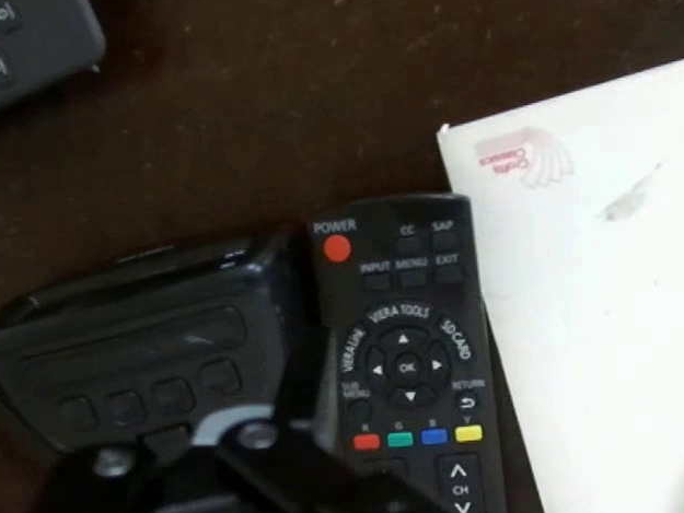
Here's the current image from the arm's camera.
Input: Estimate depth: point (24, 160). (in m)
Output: Approximately 0.28 m
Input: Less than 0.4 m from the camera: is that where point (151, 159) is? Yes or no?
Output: Yes
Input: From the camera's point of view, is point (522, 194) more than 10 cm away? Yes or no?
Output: Yes
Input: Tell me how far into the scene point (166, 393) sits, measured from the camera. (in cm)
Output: Approximately 24 cm
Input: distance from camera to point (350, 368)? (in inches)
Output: Approximately 10 in
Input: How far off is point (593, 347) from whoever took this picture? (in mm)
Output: Approximately 250 mm
